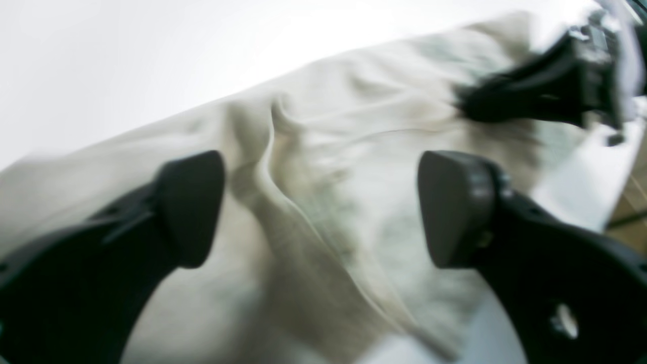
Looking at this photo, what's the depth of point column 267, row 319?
15.6cm

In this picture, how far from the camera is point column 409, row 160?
20.8cm

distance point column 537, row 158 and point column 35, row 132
36.1cm

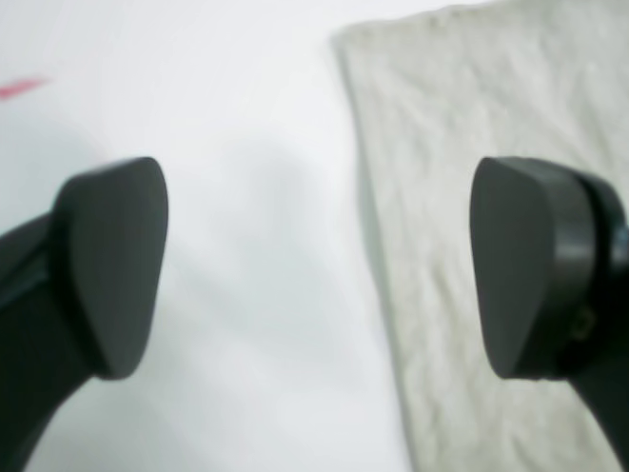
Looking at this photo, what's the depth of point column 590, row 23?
20.5cm

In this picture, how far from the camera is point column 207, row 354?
22.2cm

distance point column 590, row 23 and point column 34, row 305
22.3cm

